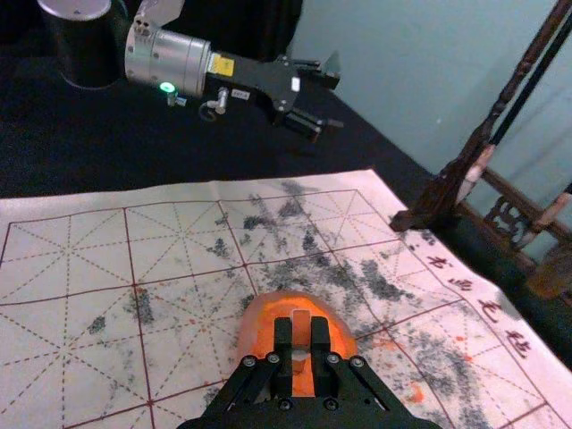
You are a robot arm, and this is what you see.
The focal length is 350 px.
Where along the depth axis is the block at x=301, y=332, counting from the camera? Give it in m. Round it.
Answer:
0.15 metres
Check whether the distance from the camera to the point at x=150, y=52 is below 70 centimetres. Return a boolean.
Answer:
True
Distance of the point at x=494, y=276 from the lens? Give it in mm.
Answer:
392 millimetres
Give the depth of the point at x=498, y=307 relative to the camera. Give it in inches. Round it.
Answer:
14 inches
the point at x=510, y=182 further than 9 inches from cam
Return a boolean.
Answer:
True
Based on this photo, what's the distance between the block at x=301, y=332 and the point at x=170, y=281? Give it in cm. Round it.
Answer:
19 centimetres
